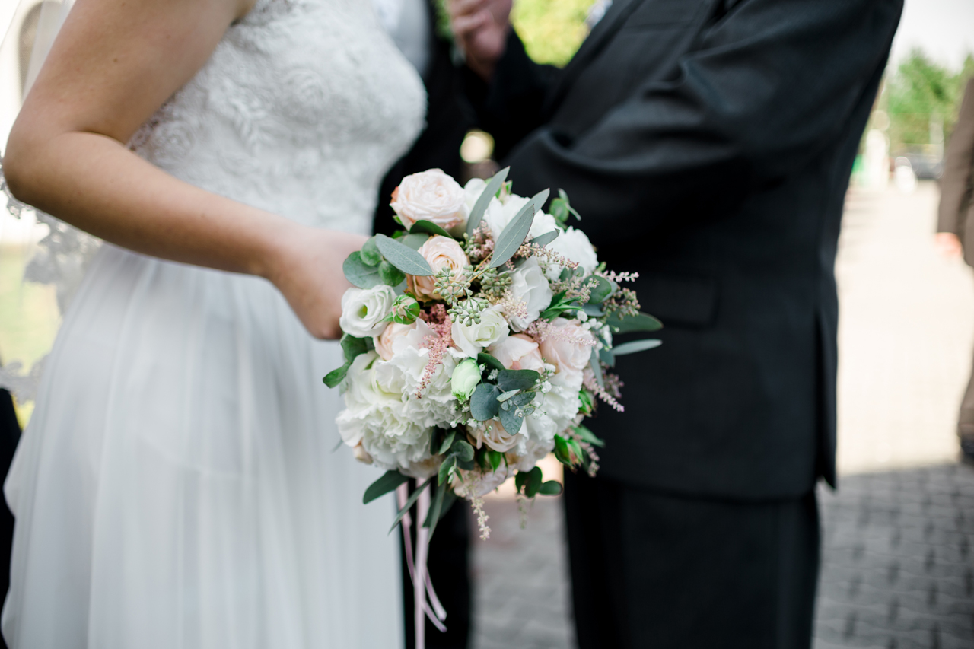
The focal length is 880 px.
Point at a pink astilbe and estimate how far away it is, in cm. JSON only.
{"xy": [435, 342], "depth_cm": 62.5}
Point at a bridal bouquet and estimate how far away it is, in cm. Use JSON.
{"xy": [479, 344], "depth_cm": 62.4}
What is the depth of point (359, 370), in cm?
66.6
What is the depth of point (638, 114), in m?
0.912
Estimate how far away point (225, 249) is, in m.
0.722
